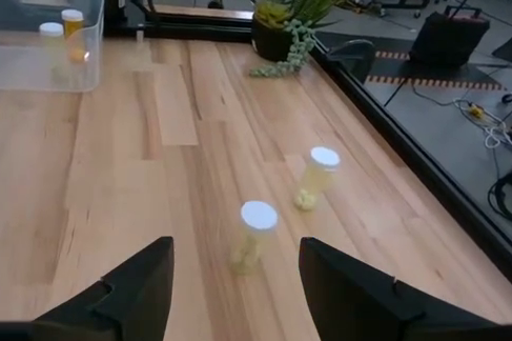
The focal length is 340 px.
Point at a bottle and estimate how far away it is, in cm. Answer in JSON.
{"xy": [324, 158], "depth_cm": 30.0}
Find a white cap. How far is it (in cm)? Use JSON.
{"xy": [259, 214], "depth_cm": 24.1}
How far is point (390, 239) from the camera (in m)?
0.326
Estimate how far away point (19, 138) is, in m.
0.359
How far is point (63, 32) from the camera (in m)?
0.416
